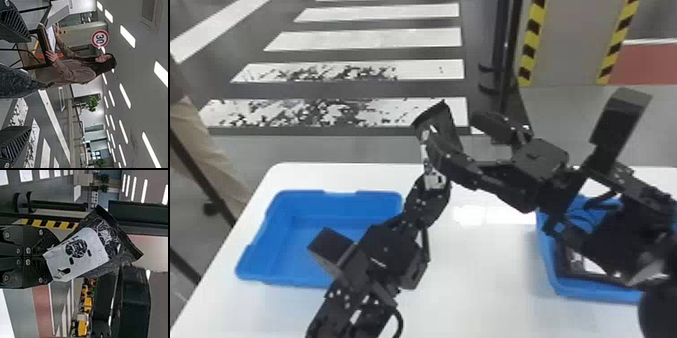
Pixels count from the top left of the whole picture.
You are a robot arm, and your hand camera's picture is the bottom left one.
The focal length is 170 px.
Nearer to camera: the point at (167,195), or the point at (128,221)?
The point at (128,221).
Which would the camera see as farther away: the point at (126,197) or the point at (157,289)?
The point at (126,197).
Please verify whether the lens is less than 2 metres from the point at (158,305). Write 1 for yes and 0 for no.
0
